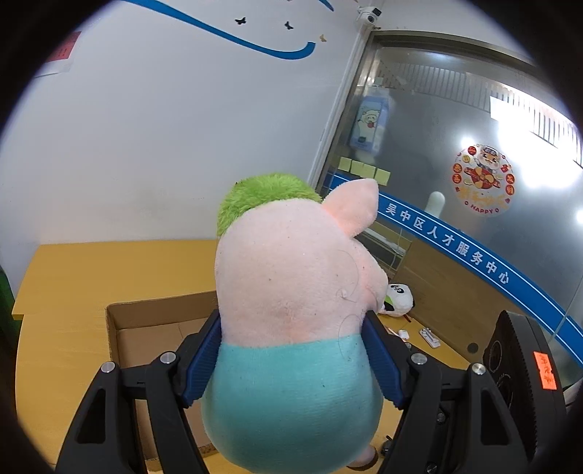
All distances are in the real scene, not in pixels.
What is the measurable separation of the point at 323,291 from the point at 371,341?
3.2 centimetres

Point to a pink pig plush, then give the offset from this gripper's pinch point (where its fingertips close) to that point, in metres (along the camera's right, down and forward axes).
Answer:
(299, 276), offset (0.003, -0.025, -0.037)

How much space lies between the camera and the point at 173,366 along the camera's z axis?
6.9 centimetres

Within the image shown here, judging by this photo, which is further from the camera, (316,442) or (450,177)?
(450,177)

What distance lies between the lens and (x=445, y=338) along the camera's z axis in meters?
0.802

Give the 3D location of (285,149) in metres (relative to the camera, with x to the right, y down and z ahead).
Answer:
(-0.037, -0.498, 1.003)

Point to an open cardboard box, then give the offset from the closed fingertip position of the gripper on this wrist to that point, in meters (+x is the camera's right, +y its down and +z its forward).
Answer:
[145,328], offset (-0.361, 0.152, 0.310)

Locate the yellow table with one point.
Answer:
[73,276]

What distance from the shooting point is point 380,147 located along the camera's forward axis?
100.8cm

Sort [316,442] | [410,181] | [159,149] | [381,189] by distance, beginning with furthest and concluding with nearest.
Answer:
1. [381,189]
2. [410,181]
3. [159,149]
4. [316,442]

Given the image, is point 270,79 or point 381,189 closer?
point 270,79

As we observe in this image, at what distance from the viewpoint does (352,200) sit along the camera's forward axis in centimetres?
11.8

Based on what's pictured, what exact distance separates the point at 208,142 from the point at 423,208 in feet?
3.167

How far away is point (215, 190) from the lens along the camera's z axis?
2.943 ft

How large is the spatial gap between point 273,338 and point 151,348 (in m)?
0.479

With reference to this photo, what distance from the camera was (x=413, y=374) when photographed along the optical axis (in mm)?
65

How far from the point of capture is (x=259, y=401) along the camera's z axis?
0.076 m

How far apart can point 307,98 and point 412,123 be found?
0.532 meters

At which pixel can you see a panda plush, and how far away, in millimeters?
(399, 297), 835 millimeters

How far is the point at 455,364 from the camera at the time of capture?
66.0 cm

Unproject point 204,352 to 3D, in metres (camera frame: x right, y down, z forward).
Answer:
(-0.037, 0.042, 0.082)
